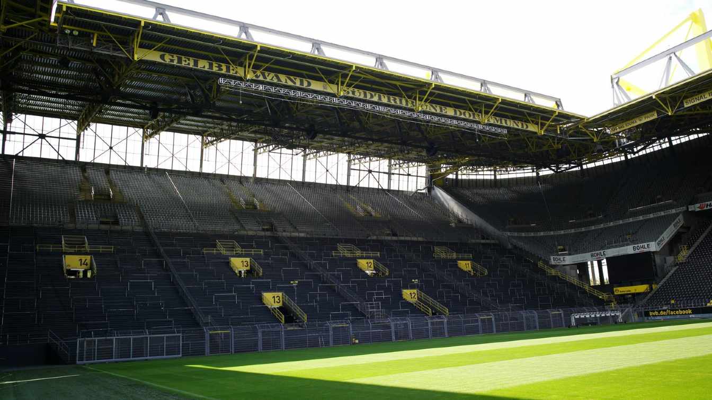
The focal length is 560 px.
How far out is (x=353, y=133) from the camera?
4328 centimetres

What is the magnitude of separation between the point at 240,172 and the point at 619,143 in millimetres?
35342

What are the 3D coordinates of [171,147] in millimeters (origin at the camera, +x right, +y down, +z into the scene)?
(-16978, -4837, 51500)

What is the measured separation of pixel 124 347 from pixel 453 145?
31018mm

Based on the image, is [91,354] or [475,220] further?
[475,220]

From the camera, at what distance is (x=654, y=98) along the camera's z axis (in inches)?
1494

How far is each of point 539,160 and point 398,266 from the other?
19.3m

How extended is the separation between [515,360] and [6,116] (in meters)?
42.4

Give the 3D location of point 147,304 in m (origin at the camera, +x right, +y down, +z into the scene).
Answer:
(-11.76, 5.89, 31.50)

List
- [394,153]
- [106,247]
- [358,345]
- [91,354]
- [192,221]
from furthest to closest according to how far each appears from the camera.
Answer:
1. [394,153]
2. [192,221]
3. [106,247]
4. [358,345]
5. [91,354]

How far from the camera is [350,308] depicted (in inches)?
1447

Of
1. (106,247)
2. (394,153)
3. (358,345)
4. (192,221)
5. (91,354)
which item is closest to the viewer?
(91,354)

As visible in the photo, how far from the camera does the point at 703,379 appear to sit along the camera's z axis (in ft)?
35.1

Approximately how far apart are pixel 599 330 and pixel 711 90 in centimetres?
1851

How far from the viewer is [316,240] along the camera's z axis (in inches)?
1871

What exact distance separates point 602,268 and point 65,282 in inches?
1714

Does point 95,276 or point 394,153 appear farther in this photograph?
point 394,153

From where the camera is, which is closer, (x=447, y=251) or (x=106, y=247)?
(x=106, y=247)

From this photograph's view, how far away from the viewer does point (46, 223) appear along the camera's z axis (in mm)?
38500

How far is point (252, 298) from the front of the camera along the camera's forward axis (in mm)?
35219

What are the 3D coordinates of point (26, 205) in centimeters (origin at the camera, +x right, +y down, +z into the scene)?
(-2340, 38, 3969)

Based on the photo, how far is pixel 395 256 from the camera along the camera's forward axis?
48.1 metres

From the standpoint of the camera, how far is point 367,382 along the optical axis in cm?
1377
